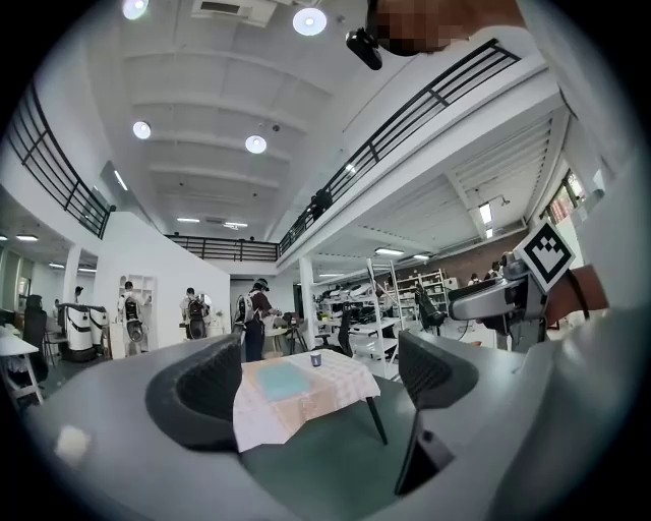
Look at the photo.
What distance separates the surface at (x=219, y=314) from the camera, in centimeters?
312.9
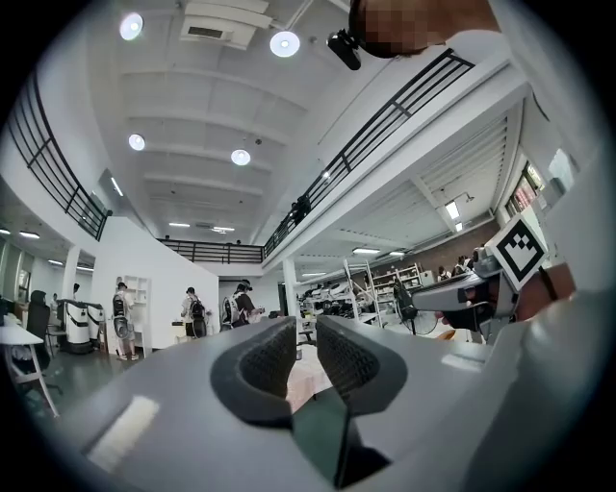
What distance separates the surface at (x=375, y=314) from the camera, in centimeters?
217.9
